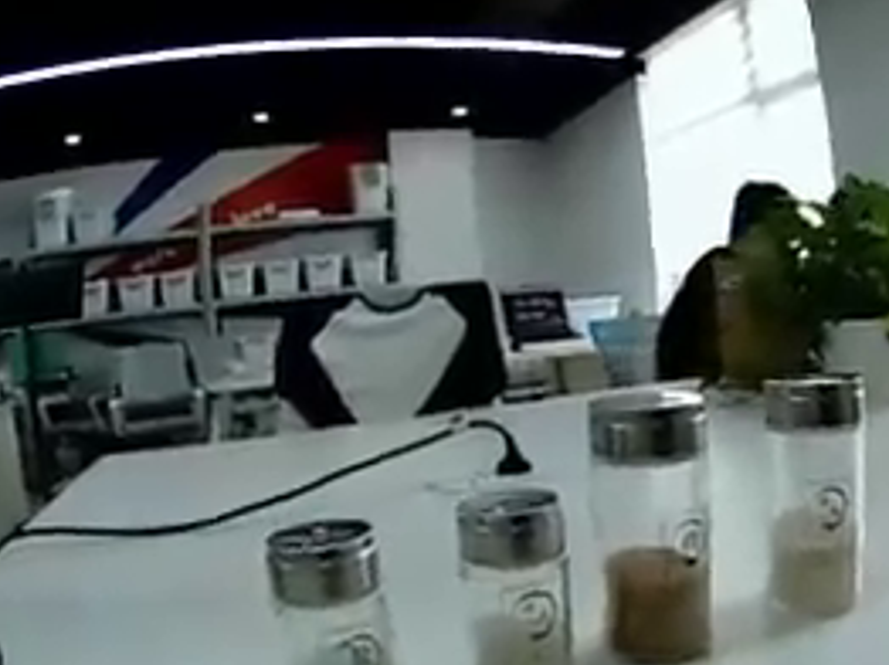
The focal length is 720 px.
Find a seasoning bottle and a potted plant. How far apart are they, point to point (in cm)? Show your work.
Seasoning bottle: pixel (642, 435), depth ≈ 30.6 cm
Potted plant: pixel (870, 259), depth ≈ 98.6 cm
Difference across the image ≈ 54.6 cm
Depth difference = 98.6 − 30.6 = 68.0 cm
Distance = √(difference across the image² + depth difference²) = √(54.6² + 68.0²) = 87.2 cm
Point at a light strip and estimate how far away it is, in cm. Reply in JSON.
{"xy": [273, 45], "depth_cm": 339.9}
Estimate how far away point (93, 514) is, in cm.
69.6
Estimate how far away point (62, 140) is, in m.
4.440
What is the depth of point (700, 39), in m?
3.754
